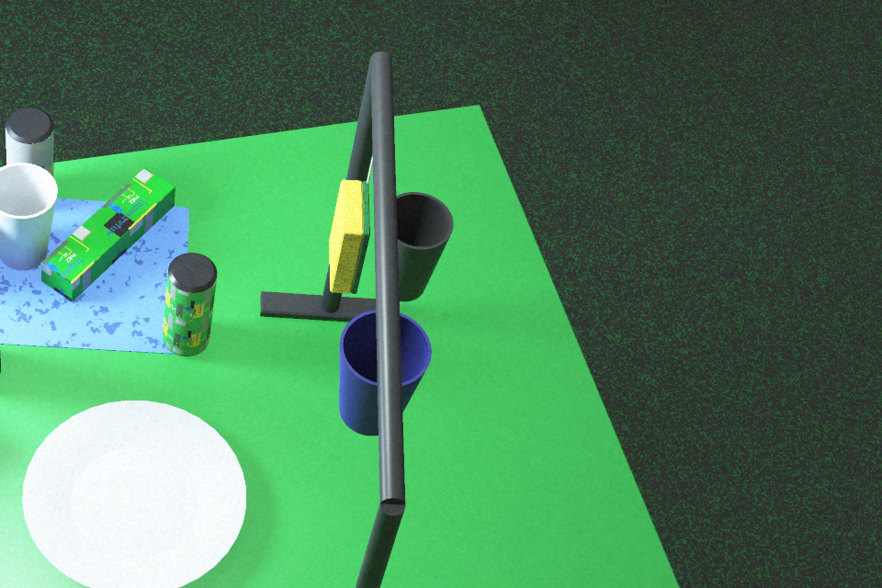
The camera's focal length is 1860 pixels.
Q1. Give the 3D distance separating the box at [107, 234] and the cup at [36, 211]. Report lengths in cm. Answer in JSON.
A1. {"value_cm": 9}

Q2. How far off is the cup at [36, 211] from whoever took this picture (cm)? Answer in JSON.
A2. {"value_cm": 213}

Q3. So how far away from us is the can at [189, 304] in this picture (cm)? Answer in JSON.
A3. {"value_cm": 202}

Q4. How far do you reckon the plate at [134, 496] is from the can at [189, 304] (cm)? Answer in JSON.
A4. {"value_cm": 21}

